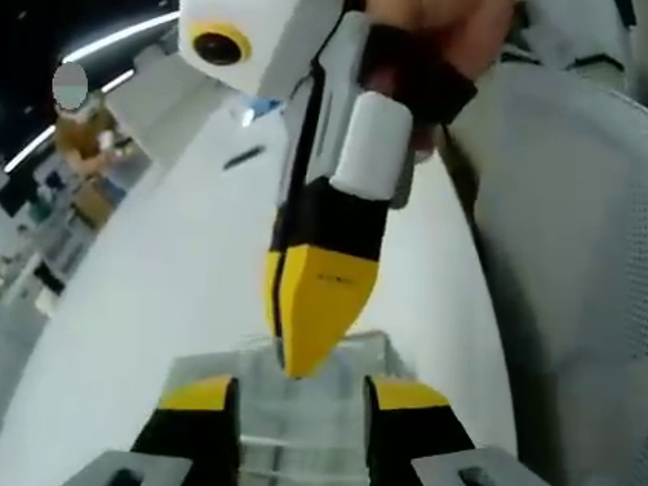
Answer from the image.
[INFO] nearer of the box at (305, 449) and the spot at (114, 96): The box at (305, 449)
[INFO] depth difference (the spot at (262, 225) farther than the spot at (404, 243)): 6 inches
[INFO] depth order the spot at (393, 22) vs the spot at (228, 263) - farther: The spot at (228, 263)
[INFO] less depth (the spot at (290, 356) vs the spot at (85, 309)): The spot at (290, 356)
